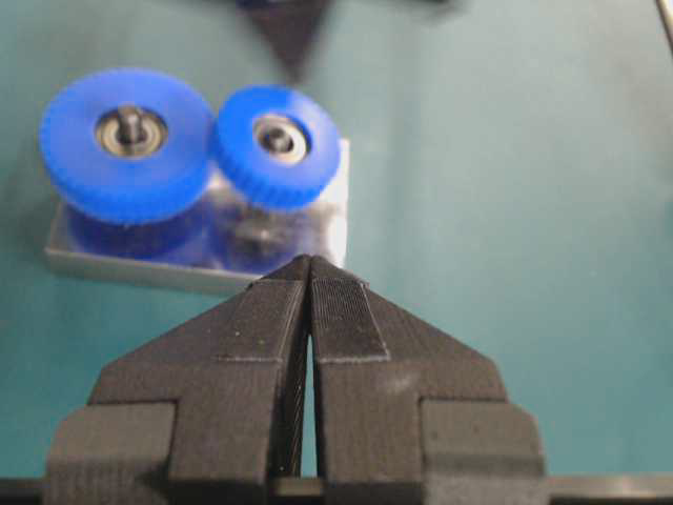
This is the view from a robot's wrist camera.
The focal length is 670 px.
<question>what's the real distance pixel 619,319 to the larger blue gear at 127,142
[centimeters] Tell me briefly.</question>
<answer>About 28.5 centimetres apart.</answer>
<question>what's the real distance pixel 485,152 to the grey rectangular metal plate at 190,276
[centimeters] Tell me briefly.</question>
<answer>About 21.1 centimetres apart.</answer>
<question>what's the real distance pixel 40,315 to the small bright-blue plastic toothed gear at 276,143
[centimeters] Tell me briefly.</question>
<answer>About 14.3 centimetres apart.</answer>
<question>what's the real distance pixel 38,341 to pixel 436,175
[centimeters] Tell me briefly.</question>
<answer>About 24.5 centimetres apart.</answer>
